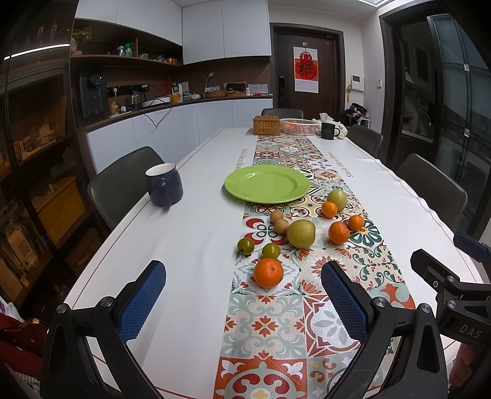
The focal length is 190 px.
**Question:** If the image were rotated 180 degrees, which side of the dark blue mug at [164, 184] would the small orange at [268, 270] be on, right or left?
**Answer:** left

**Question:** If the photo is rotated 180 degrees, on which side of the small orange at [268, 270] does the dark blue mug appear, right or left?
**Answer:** right

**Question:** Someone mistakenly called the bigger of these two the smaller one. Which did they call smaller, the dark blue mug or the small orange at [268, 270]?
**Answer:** the dark blue mug

